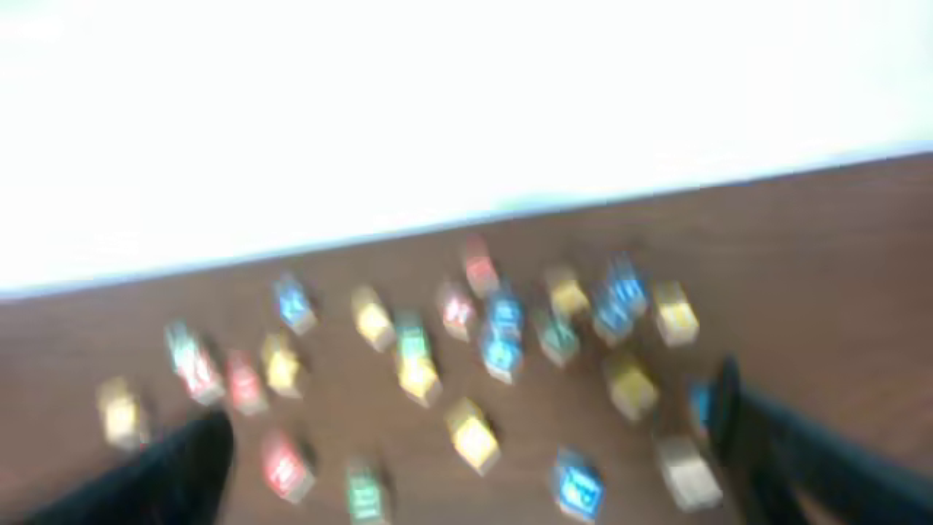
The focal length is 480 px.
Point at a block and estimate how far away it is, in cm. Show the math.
Position in the image: (675, 320)
Opposite edges: (656, 321), (690, 307)
Apparent size = sqrt((690 - 656)^2 + (321 - 307)^2) = 37 px
Actual size: about 3.8 cm
Distance from the camera = focal length * actual size / apparent size = 480 * 3.8 / 37 = 49.3 cm
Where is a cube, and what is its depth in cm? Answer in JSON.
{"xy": [296, 311], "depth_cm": 58.0}
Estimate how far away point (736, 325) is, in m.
0.509
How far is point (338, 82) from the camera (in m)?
0.505
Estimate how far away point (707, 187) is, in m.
0.644
